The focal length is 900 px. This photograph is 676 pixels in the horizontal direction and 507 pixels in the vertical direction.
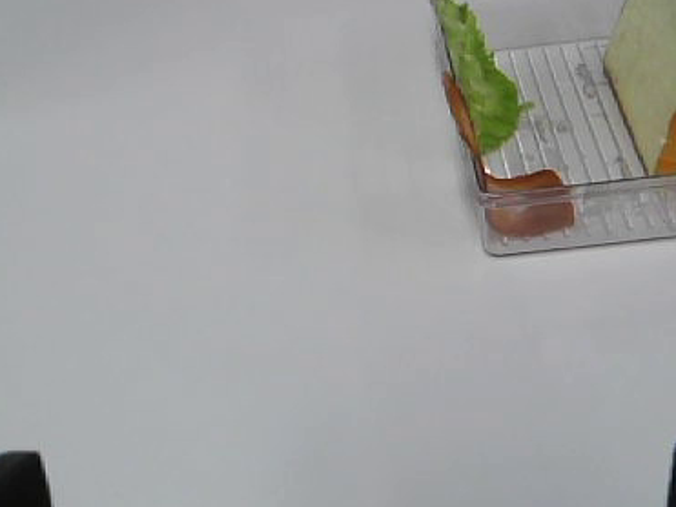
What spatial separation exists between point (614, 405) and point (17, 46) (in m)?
0.47

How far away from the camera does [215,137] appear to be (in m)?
0.55

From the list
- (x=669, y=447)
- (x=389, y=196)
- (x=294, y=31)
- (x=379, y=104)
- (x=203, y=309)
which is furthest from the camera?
(x=294, y=31)

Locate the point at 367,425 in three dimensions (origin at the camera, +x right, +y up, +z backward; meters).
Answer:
(0.013, -0.079, -0.408)

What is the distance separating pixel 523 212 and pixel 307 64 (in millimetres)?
209

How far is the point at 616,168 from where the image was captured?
505 millimetres

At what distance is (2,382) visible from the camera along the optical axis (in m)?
0.44

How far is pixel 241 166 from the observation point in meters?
0.53

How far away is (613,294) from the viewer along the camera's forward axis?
0.45 m

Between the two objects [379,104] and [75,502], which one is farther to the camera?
[379,104]

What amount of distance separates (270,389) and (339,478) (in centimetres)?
5.8

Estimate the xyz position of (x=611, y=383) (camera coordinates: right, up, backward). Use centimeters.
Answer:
(12.6, -6.0, -41.3)

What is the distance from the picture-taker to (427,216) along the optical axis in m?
0.49

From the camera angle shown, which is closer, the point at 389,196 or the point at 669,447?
the point at 669,447

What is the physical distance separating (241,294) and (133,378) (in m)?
0.07

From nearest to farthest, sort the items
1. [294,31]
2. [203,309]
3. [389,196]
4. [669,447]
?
[669,447]
[203,309]
[389,196]
[294,31]

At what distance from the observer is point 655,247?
465 millimetres

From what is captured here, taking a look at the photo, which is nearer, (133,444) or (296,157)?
(133,444)

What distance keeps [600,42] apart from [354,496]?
0.35 m

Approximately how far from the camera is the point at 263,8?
0.64m

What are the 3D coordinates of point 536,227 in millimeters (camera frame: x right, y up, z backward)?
(101, 13, -457)

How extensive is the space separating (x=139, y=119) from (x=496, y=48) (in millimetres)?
233

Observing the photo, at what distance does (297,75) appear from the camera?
585mm
